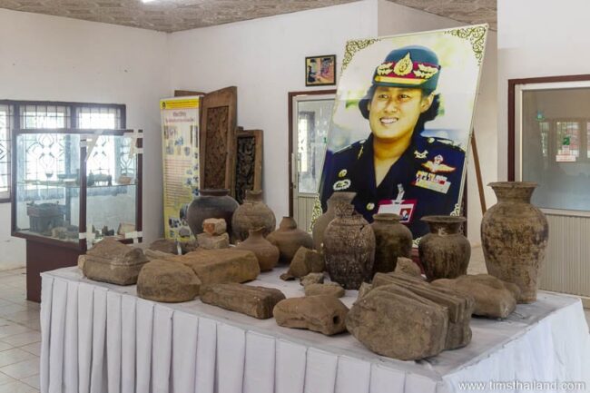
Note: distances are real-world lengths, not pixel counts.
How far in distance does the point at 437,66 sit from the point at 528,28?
109 centimetres

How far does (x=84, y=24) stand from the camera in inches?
323

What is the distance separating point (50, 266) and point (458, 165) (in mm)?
3861

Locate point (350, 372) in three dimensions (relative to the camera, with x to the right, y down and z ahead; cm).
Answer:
(20, 62, 214)

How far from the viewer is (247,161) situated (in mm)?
8172

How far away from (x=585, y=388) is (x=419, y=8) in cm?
556

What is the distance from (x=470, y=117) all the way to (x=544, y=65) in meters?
1.17

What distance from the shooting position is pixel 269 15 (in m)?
7.96

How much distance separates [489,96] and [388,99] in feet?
13.4

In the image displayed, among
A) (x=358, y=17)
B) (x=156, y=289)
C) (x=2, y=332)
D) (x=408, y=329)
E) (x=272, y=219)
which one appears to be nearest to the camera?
(x=408, y=329)

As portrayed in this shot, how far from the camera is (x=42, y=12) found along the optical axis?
7.65 metres

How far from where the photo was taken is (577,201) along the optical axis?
5.55 m

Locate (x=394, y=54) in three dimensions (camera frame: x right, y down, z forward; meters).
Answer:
(0.92, -1.32, 5.70)

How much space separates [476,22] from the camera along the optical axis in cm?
852

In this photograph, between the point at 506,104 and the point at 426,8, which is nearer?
the point at 506,104

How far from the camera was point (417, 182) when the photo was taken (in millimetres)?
5203

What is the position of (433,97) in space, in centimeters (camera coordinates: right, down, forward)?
(120, -86, 530)

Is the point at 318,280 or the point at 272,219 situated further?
the point at 272,219

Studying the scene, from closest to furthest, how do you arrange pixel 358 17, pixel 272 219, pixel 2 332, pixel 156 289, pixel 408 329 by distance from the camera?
pixel 408 329 < pixel 156 289 < pixel 272 219 < pixel 2 332 < pixel 358 17

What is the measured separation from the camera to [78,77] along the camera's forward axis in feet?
26.9

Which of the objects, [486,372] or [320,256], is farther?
[320,256]

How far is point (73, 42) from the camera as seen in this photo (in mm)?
8117

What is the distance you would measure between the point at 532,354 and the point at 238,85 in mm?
6598
